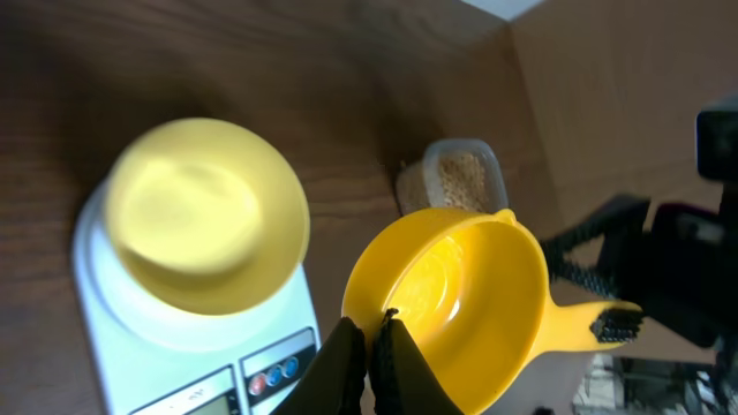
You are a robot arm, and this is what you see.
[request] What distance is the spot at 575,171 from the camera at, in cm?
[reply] ~84.5 cm.
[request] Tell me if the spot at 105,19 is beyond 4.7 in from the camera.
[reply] Yes.
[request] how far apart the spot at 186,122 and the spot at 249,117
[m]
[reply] ~0.133 m.
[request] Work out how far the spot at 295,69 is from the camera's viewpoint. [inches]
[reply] ~15.5 in.
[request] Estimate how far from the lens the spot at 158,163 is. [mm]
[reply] ~230 mm.
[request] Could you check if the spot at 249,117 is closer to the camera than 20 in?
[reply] Yes.
